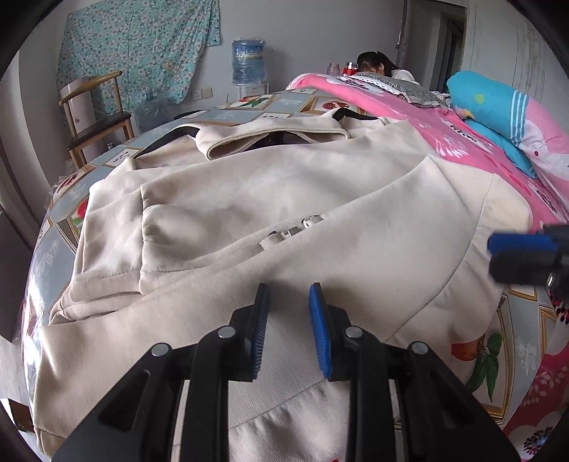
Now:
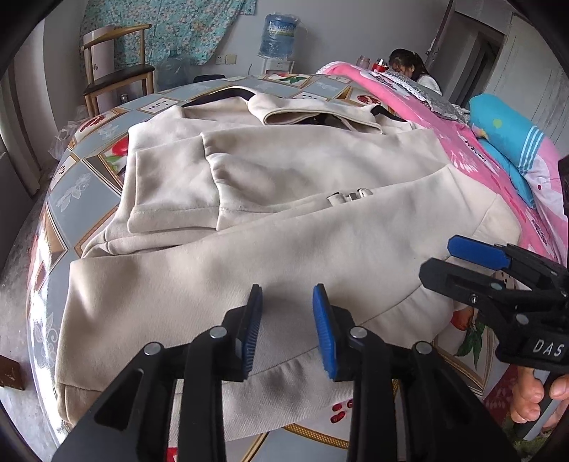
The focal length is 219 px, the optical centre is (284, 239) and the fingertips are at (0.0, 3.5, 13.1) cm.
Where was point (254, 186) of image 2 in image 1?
[184, 236]
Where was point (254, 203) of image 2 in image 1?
[176, 259]
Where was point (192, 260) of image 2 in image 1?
[123, 326]
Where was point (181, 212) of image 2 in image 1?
[108, 279]
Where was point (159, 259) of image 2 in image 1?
[99, 325]
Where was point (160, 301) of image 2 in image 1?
[104, 363]
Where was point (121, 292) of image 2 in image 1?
[76, 354]
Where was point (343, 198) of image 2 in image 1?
[281, 236]
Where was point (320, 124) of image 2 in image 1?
[272, 145]
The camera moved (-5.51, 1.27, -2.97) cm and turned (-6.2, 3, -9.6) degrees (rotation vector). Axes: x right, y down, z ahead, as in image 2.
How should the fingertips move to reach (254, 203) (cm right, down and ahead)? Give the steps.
Match in image 1: (176, 259)
Lens distortion: too large to triangulate
Depth ≈ 15.4 cm
Right of the camera = (x - centre x) × depth / focal length = (254 - 284) × 15.4 / 219 = -2.1 cm
Down from the camera = (y - centre y) × depth / focal length = (203 - 239) × 15.4 / 219 = -2.5 cm
Offset = (right, down, depth) - fingertips = (-2.1, -2.5, 15.4) - (0.0, 3.5, 13.1) = (-2.1, -6.0, 2.3) cm
Between the fingers? no
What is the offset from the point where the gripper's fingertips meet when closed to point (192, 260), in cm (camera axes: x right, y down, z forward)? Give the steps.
Match in image 1: (123, 326)
Lens distortion: too large to triangulate
Depth ≈ 12.8 cm
Right of the camera ≈ -5.7 cm
Down from the camera ≈ 1.3 cm
Offset = (right, down, depth) - fingertips = (-5.7, 1.3, 12.8) - (0.0, 3.5, 13.1) = (-5.7, -2.2, -0.3) cm
Between the fingers? no
